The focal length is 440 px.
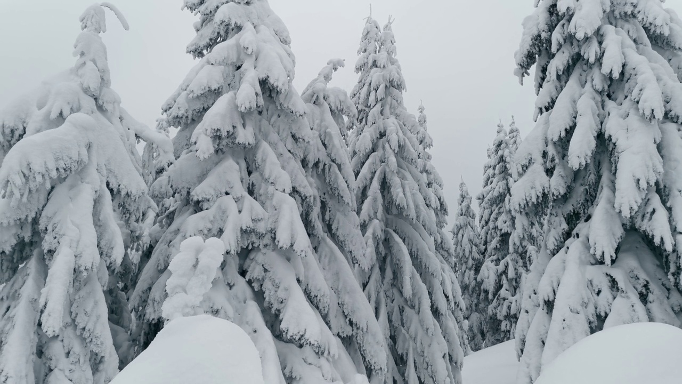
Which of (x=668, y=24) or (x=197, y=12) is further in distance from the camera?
(x=197, y=12)

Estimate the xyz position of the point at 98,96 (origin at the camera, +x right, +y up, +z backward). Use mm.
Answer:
(-4633, 1820, -8484)

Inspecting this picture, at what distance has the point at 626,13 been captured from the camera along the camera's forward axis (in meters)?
8.34

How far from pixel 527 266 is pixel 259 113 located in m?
22.2

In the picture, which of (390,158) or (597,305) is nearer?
(597,305)

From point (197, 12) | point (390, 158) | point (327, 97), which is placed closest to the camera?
point (197, 12)

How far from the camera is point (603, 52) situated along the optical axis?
809 cm

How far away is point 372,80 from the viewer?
1526cm

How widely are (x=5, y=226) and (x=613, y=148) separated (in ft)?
33.2

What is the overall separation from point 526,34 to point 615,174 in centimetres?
338

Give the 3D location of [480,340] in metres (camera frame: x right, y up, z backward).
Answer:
(11.04, -11.71, -35.12)

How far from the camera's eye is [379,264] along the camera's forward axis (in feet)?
46.5

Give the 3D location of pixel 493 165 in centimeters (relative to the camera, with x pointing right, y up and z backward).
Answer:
(956, 169, -2778)

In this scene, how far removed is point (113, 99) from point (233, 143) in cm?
259

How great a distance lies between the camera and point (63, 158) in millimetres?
6984

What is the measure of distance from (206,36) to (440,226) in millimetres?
14231

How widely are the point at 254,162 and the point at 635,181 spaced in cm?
665

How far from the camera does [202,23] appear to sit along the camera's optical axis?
9977 mm

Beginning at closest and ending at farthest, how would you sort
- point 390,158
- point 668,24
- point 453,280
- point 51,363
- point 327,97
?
point 51,363 < point 668,24 < point 327,97 < point 390,158 < point 453,280

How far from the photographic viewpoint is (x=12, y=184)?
6.46m

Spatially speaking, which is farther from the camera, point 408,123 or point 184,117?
point 408,123

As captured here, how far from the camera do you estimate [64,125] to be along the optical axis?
23.5ft

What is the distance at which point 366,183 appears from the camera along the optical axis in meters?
14.4
